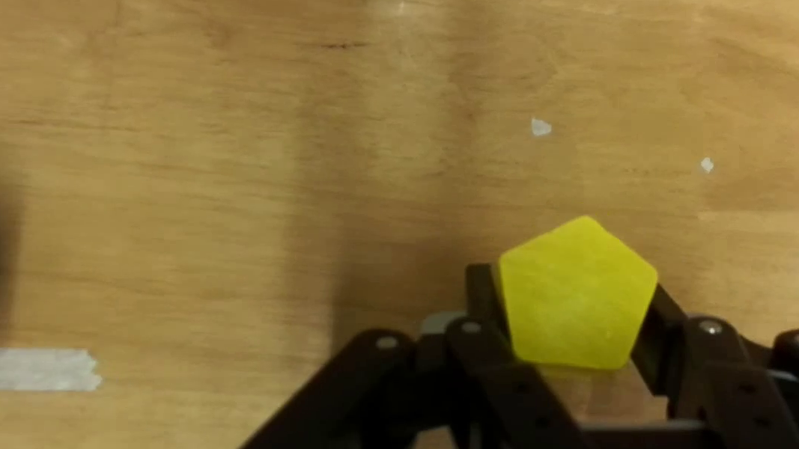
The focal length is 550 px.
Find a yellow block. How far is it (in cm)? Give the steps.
Position in the image: (578, 282)
Edges: (500, 284), (651, 298)
Span in the image = √((651 - 500)² + (298 - 284)²) = 152 px
Actual span ≈ 3.9 cm
Distance = focal length × actual span / span in the image = 550 × 3.9 / 152 = 14.1 cm
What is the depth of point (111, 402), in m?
0.184
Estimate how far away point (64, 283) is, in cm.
18.5
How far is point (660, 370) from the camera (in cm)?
13.8
